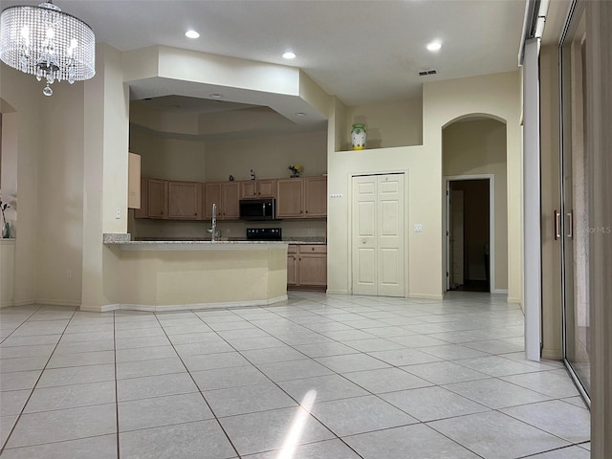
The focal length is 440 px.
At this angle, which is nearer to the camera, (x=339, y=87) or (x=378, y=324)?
(x=378, y=324)

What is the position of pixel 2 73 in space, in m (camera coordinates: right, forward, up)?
(-4.02, 5.77, 2.07)

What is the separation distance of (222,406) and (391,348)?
176 centimetres

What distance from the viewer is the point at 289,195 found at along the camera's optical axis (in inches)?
337

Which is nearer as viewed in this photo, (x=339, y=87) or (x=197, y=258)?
(x=197, y=258)

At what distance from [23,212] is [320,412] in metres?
5.60

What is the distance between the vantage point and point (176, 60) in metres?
5.72

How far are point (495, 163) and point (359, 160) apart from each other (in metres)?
2.56

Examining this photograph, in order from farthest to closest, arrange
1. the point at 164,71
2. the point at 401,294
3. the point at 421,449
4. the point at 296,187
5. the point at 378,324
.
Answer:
the point at 296,187 → the point at 401,294 → the point at 164,71 → the point at 378,324 → the point at 421,449

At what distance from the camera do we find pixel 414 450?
6.11 ft

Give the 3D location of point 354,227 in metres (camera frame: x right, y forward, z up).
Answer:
(0.84, 7.58, 0.04)

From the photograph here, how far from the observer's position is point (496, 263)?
7.91 meters

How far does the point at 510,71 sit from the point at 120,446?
690 centimetres

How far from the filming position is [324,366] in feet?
10.3

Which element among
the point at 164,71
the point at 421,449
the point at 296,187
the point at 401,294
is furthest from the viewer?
the point at 296,187

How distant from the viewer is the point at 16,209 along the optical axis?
19.6ft

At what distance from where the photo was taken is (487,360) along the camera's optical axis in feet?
11.0

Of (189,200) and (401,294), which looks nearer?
(401,294)

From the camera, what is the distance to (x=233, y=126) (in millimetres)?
8812

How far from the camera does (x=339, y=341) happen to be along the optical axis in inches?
154

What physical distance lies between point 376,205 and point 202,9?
13.3 ft

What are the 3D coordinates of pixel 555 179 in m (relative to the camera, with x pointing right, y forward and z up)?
(1.87, 3.27, 0.38)

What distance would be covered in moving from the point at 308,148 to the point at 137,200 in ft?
12.8
